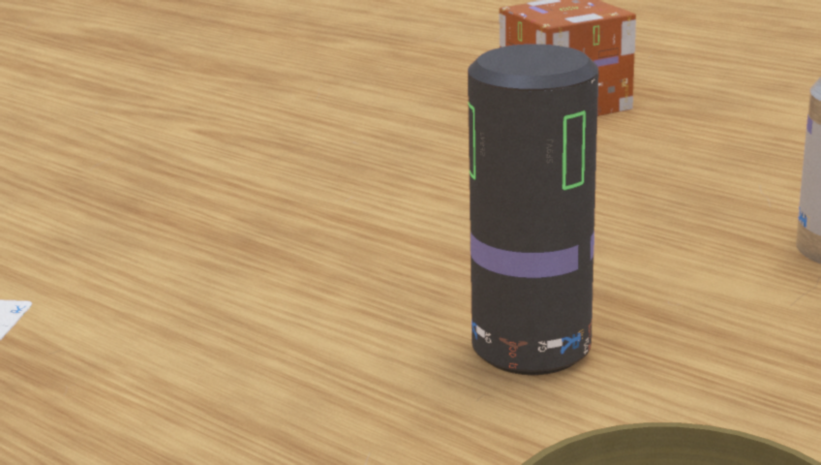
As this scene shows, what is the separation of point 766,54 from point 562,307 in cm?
51.2

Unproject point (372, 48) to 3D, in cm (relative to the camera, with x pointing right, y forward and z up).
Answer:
(-3.0, 104.2, 14.5)

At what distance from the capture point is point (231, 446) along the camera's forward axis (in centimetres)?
52.5

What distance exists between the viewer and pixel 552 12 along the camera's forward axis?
86.9 cm

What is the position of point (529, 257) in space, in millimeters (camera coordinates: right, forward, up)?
(49, 541, -10)

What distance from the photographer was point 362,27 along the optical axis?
110.2 cm

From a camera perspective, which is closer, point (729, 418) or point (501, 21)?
point (729, 418)

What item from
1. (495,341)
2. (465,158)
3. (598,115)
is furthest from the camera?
(598,115)

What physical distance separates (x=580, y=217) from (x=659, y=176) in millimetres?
246

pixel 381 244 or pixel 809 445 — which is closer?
pixel 809 445

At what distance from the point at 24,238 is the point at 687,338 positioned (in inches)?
14.24

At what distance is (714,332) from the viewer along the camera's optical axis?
1.961 ft

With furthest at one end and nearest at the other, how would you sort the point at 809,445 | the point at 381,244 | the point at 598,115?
the point at 598,115 > the point at 381,244 > the point at 809,445

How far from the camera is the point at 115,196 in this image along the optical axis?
2.538ft

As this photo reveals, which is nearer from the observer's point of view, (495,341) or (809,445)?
(809,445)

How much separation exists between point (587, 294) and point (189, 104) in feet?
1.47

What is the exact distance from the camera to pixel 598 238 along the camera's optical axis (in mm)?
696

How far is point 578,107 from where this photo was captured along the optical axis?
1.709ft

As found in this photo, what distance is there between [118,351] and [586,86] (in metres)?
0.24

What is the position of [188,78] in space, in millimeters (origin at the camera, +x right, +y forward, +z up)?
(-166, 984, 114)

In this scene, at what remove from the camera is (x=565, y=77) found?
20.30 inches

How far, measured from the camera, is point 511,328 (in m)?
0.56

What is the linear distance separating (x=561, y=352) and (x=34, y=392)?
0.745 feet
